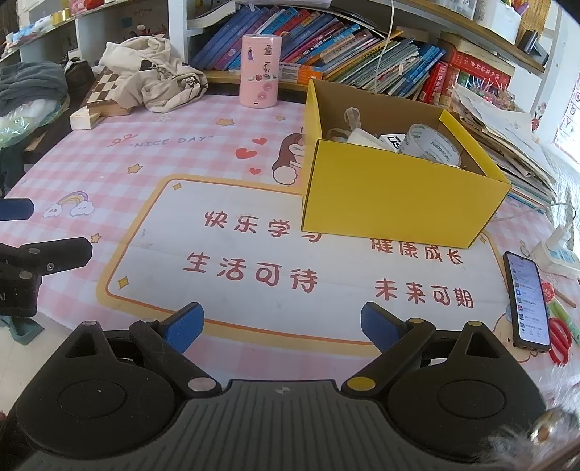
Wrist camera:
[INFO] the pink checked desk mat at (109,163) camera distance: 382 mm
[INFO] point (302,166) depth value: 401 mm
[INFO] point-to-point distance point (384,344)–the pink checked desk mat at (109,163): 469 mm
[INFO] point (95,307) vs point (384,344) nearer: point (384,344)
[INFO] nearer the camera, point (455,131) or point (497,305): point (497,305)
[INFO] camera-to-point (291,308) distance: 250 mm
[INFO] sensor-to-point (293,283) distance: 268 mm
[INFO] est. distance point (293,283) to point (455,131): 345 mm
